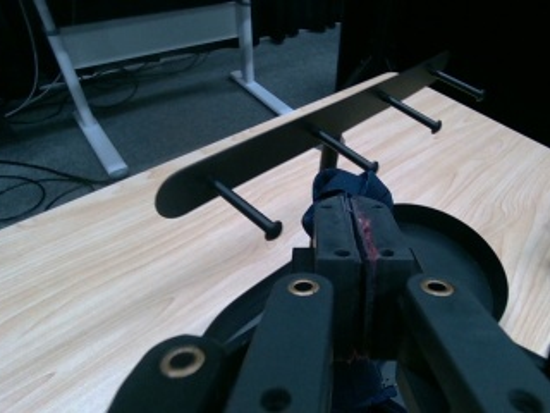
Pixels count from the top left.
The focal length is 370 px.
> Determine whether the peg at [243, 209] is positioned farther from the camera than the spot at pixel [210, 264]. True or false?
False
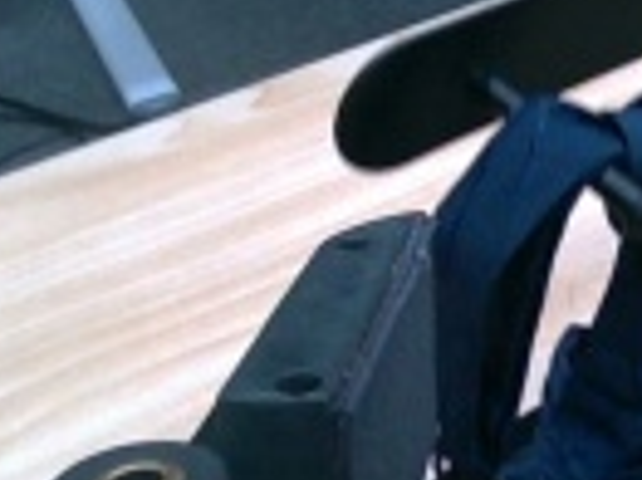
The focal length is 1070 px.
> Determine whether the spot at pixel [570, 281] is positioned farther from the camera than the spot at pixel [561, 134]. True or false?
True
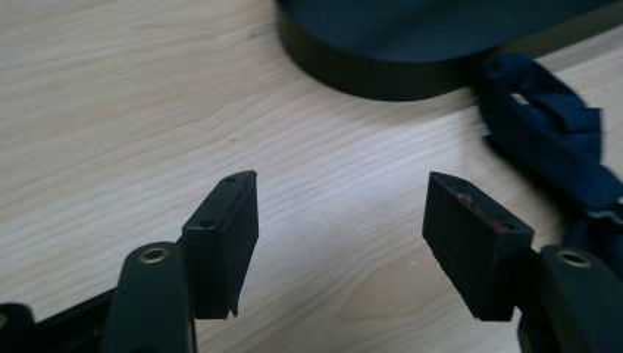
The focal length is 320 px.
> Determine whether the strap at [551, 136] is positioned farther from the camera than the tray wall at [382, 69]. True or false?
False
